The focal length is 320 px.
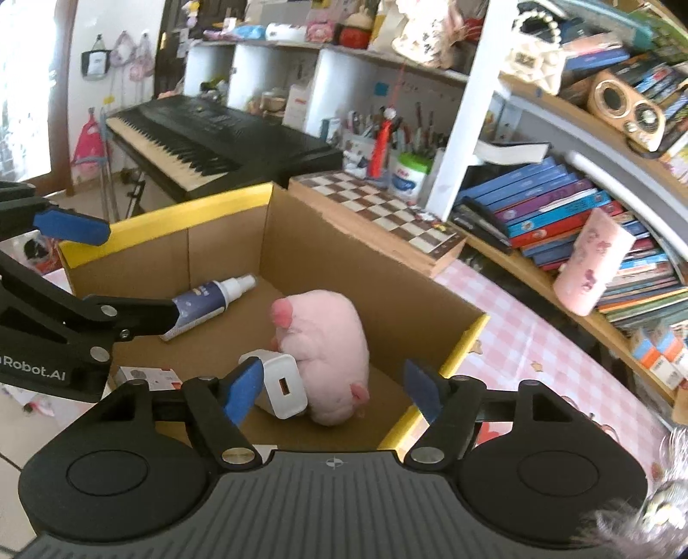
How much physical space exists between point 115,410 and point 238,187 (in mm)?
499

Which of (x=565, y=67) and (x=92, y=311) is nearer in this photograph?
(x=92, y=311)

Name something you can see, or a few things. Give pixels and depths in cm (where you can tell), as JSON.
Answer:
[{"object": "spray bottle", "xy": [206, 301], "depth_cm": 27.9}, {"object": "white charger", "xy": [282, 387], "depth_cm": 20.6}, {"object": "small red-and-white box", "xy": [145, 375]}, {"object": "yellow cardboard box", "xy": [171, 211], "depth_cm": 22.9}, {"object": "pink plush pig", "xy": [323, 336], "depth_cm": 22.9}]

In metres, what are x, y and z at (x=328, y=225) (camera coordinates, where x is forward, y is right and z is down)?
(0.276, -0.004, -0.052)

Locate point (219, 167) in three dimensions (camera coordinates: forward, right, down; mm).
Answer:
(567, -220, -230)

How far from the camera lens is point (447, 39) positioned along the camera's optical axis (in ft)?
1.377

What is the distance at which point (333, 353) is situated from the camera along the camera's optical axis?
0.745 ft

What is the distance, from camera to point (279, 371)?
20.5 cm

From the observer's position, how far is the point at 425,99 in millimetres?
715

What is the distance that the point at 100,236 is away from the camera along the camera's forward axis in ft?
0.560

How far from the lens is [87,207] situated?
1630 millimetres

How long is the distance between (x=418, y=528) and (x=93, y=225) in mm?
222

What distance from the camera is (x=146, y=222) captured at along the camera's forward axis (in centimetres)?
21.5

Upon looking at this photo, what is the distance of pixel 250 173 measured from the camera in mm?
548

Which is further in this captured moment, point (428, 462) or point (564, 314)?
point (564, 314)

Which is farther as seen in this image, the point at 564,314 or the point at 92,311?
the point at 564,314

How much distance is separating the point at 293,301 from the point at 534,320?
16.02 inches

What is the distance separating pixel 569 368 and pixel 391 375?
30.3 cm
